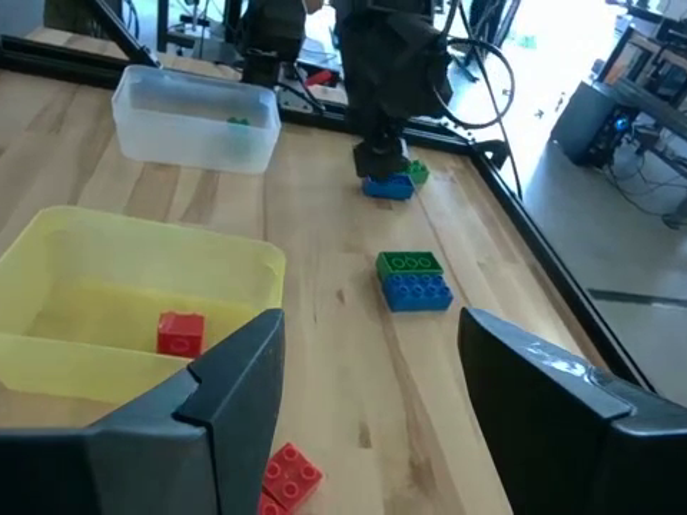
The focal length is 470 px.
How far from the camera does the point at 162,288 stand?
1.291 ft

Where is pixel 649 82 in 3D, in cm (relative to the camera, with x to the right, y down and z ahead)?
(222.4, -127.8, 340.1)

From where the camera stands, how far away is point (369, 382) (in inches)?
15.09

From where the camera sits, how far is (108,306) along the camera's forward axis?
0.37 meters

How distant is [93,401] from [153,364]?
0.07 meters

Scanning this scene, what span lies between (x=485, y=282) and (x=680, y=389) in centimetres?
171.7

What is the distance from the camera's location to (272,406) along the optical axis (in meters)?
0.09

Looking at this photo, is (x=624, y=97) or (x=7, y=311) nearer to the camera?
(x=7, y=311)

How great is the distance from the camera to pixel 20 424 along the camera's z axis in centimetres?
28.5

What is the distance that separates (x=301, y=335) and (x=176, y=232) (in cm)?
13.3

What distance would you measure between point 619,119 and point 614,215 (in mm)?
786

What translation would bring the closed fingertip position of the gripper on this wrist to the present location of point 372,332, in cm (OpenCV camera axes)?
(1.7, 5.0, 31.7)

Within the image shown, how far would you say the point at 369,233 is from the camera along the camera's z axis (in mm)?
545

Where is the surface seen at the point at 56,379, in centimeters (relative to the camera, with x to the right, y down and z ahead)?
(-18.1, 7.7, 29.1)

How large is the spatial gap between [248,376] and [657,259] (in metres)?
3.01

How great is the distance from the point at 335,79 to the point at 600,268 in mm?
1996

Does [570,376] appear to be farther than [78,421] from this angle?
No

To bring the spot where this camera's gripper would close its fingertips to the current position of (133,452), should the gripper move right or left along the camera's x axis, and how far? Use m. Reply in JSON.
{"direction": "left", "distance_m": 0.028}

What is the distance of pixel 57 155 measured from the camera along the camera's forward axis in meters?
0.51

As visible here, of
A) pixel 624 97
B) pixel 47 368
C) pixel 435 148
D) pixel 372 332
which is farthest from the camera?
pixel 624 97

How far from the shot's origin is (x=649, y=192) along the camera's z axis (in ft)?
10.37

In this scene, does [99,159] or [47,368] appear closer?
[47,368]

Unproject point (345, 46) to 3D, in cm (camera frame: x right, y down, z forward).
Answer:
(0.2, -20.6, 45.6)

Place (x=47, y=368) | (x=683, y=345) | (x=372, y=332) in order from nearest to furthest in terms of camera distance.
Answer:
(x=47, y=368), (x=372, y=332), (x=683, y=345)

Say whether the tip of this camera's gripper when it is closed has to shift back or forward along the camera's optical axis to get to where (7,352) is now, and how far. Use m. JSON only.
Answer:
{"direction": "forward", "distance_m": 0.160}

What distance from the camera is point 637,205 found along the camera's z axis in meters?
3.07

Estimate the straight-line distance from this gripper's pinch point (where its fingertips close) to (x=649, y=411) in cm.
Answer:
5.6
